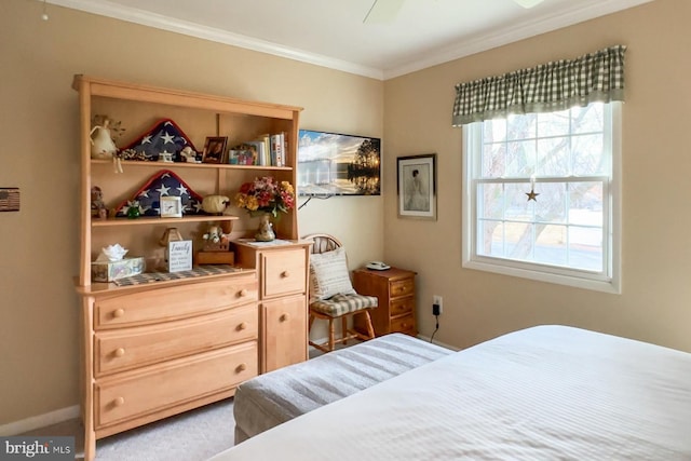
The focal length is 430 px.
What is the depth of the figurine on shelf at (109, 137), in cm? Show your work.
Endpoints: (106, 115), (106, 158)
Real size ≈ 24.5 cm
Apparent size = 158 − 115 = 43 px
Depth = focal length × real size ÷ apparent size = 430 × 24.5 ÷ 43 = 245.0 cm
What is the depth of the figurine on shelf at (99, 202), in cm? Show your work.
Endpoints: (97, 186), (99, 218)
Real size ≈ 19.6 cm
Apparent size = √((99 − 97)² + (218 − 186)²) = 32 px
Depth = focal length × real size ÷ apparent size = 430 × 19.6 ÷ 32 = 263.4 cm
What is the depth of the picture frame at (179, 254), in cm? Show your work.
Endpoints: (180, 240), (180, 272)
Real size ≈ 20.3 cm
Apparent size = 272 − 240 = 32 px
Depth = focal length × real size ÷ apparent size = 430 × 20.3 ÷ 32 = 272.8 cm
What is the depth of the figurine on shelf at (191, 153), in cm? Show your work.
Endpoints: (179, 154), (202, 154)
Real size ≈ 14.4 cm
Apparent size = 202 − 179 = 23 px
Depth = focal length × real size ÷ apparent size = 430 × 14.4 ÷ 23 = 269.2 cm
